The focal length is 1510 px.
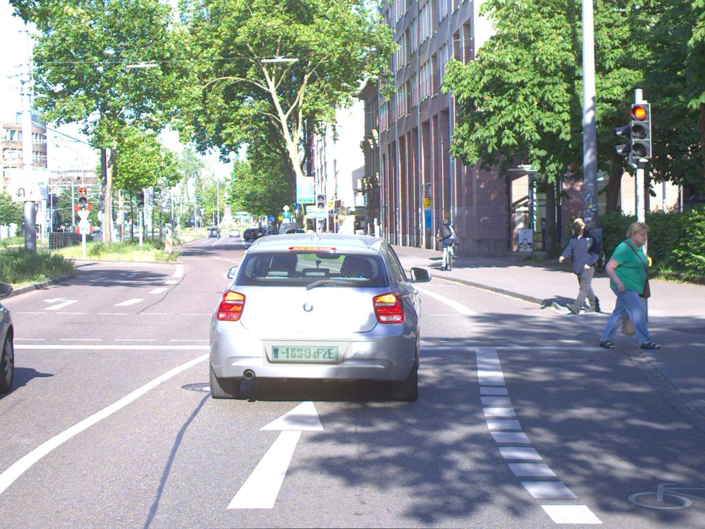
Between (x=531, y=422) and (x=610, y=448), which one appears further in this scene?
(x=531, y=422)

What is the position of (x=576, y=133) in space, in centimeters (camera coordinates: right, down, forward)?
(647, -374, 4361)

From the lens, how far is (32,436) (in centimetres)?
1093

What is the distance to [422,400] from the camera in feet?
42.0

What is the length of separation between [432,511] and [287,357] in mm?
4133

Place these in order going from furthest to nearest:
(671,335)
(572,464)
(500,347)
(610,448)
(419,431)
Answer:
(671,335) → (500,347) → (419,431) → (610,448) → (572,464)

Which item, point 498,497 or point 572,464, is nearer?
point 498,497

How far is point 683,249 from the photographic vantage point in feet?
118

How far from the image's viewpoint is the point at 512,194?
216 feet

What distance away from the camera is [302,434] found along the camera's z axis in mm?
11403

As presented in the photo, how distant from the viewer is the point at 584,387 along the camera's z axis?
1426 cm

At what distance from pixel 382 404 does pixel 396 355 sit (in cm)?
85

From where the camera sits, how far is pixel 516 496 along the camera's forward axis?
8751 millimetres

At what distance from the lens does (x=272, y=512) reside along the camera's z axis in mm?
8313

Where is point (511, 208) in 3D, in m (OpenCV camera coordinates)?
(6.95, -2.42, 65.93)

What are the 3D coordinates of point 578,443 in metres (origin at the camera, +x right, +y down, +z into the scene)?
(1.61, 1.27, 10.80)

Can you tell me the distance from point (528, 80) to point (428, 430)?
108 ft

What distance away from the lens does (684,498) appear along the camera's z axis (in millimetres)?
8755

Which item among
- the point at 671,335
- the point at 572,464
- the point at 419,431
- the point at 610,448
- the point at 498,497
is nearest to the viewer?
the point at 498,497

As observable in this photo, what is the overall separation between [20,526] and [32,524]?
0.06m

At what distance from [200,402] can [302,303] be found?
4.79ft

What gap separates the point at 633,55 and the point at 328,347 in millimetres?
33376

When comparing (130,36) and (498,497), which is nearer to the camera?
(498,497)
